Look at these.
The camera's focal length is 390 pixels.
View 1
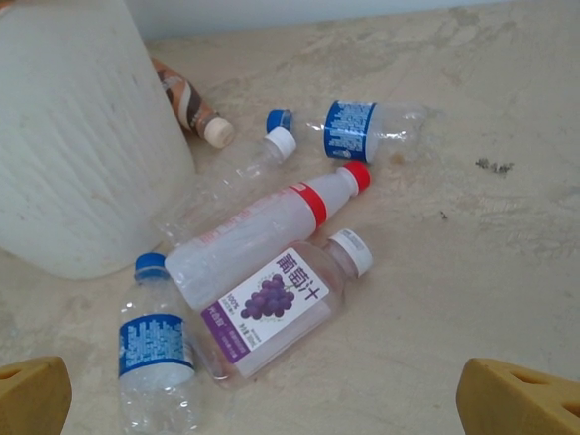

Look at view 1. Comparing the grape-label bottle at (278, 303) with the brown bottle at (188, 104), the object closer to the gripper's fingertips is the grape-label bottle.
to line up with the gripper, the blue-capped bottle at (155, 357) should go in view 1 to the right.
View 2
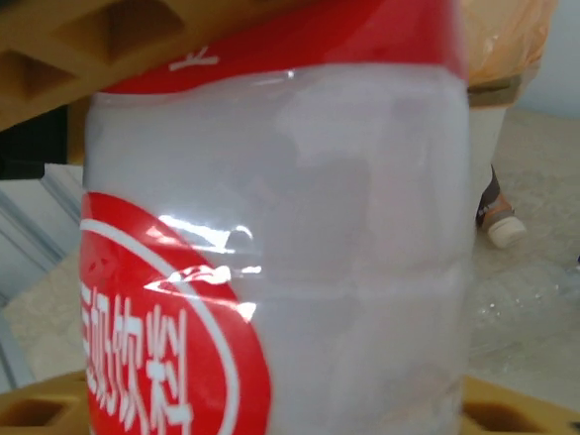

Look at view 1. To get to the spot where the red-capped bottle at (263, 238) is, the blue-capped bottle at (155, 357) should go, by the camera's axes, 8.0 cm right, 8.8 cm up and 3.4 cm forward.
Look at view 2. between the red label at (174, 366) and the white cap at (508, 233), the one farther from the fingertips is the white cap.
